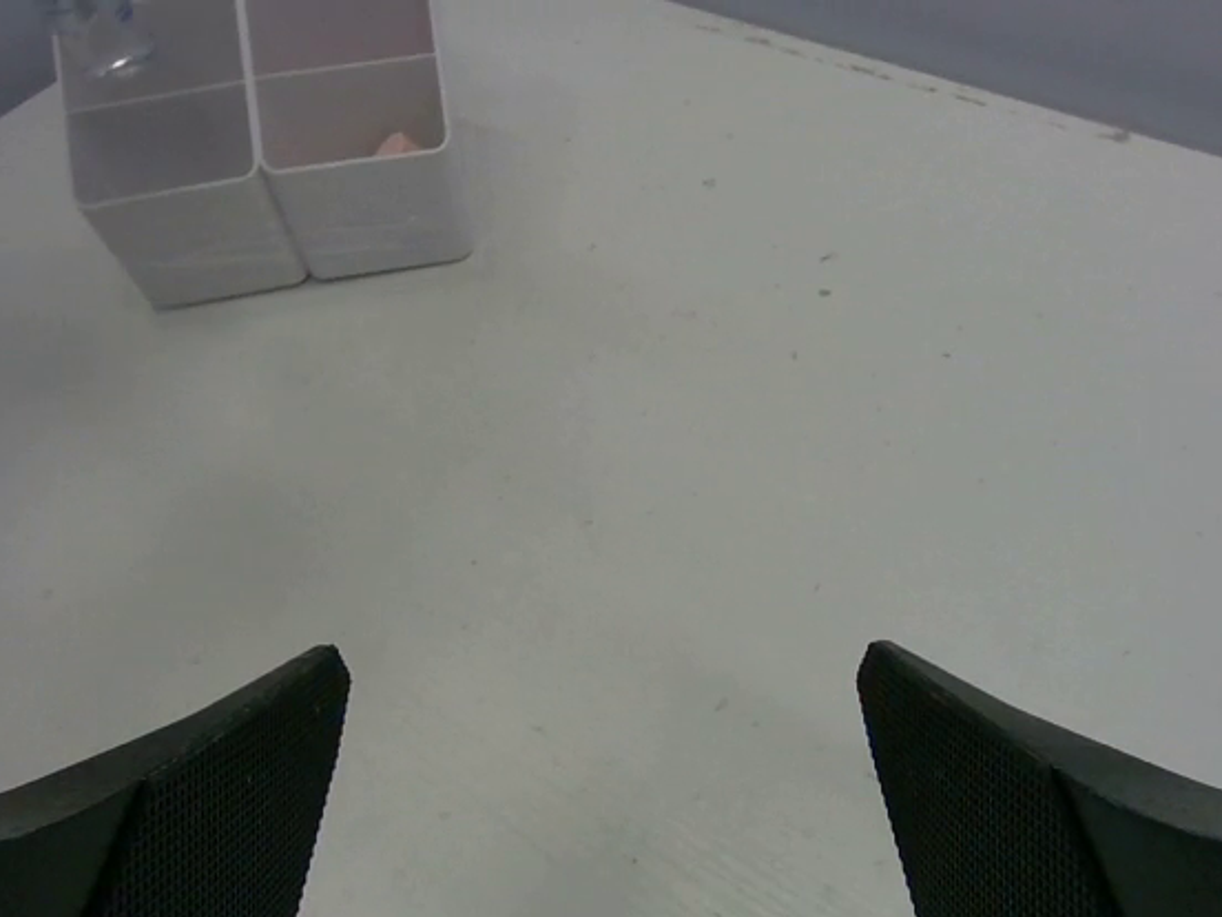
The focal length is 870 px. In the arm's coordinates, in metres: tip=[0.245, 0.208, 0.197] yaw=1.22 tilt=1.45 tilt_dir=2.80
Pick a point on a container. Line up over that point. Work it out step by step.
Container: at (344, 71)
Going straight down, the gripper lands at: (656, 884)
Error right in the image ≈ -0.140 m
Error up in the image ≈ 0.366 m
Image right, in the arm's axes = (cos(yaw), sin(yaw)) = (cos(1.22), sin(1.22)) = (0.344, 0.939)
Image up, in the arm's axes = (-sin(yaw), cos(yaw)) = (-0.939, 0.344)
Move = error right · image right + error up · image up = -0.140 · (0.344, 0.939) + 0.366 · (-0.939, 0.344) = (-0.392, -0.006) m
New position = tip + move = (0.245, 0.208) + (-0.392, -0.006) = (-0.147, 0.202) m
Length of the move = √((-0.392)² + (-0.006)²) = 0.392 m
Lined up to begin with (within 0.02 m)? 0.392 ≥ 0.02, so no
